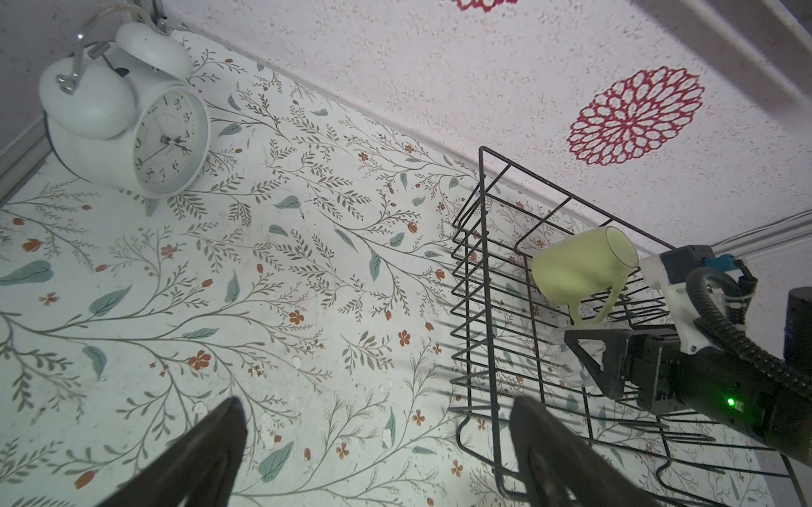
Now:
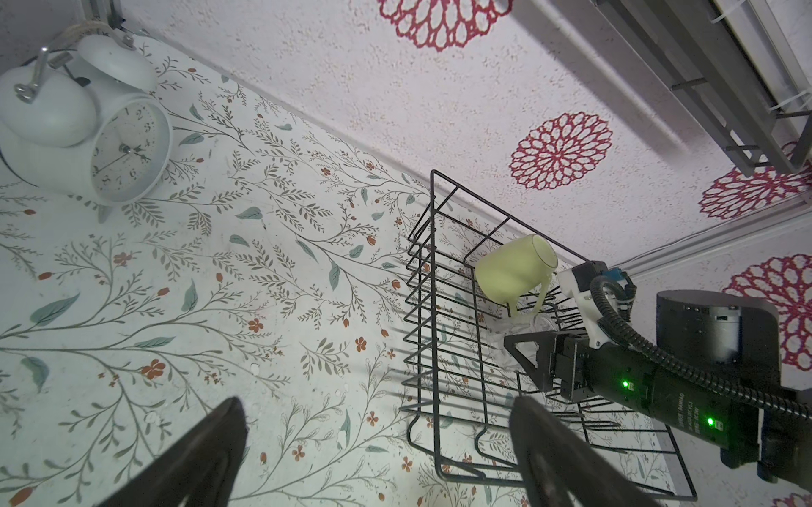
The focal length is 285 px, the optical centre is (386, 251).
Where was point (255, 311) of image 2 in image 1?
[295, 302]
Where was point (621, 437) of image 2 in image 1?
[709, 451]
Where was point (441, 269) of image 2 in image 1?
[491, 257]
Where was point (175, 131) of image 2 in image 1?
[214, 122]
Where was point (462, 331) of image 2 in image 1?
[515, 325]
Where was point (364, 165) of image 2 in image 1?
[403, 148]
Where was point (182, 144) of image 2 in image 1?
[221, 135]
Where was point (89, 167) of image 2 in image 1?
[132, 159]
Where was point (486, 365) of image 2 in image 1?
[544, 364]
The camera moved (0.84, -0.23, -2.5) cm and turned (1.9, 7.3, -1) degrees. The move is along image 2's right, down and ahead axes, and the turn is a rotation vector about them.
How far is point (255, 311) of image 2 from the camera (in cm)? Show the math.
In image 1: (295, 302)
Lens distortion: small
Corrected for the turn = (295, 302) rotated by (-1.9, -7.3, 1) degrees = (251, 313)
Disparity in x = 251 - 255 = -4 px, too small to triangulate
Depth by eye ≈ 30.9 cm
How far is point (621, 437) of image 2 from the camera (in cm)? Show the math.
In image 1: (709, 451)
Lens distortion: small, but non-square pixels can throw off triangulation
Depth by eye ≈ 51.6 cm
